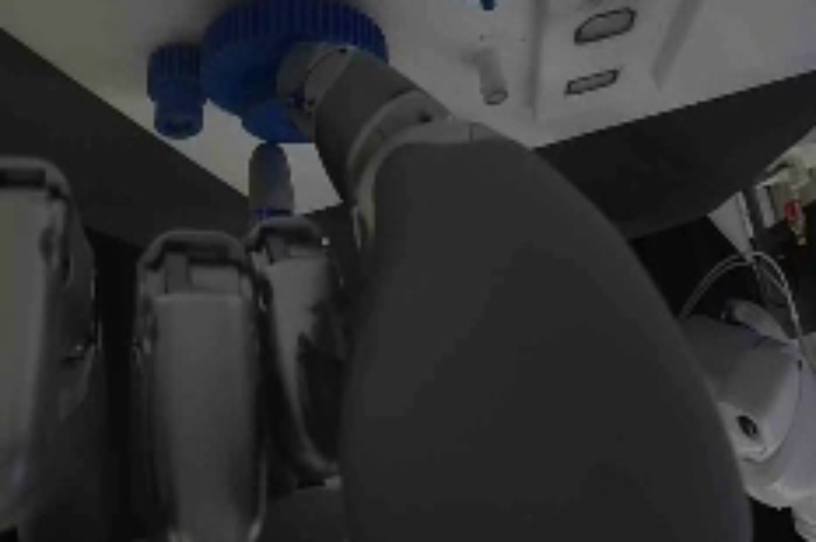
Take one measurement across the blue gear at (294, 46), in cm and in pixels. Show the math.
Actual size ≈ 4.5 cm
Edge pixels: (231, 109), (338, 3)
Apparent size = √((338 − 231)² + (109 − 3)²) = 151 px
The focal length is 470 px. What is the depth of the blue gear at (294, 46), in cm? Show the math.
Distance from the camera = focal length × actual size ÷ apparent size = 470 × 4.5 ÷ 151 = 14.0 cm
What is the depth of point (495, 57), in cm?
18.0
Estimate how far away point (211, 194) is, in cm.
25.9
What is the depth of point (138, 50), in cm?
14.3
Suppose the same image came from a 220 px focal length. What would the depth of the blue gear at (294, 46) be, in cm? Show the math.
Distance from the camera = focal length × actual size ÷ apparent size = 220 × 4.5 ÷ 151 = 6.6 cm
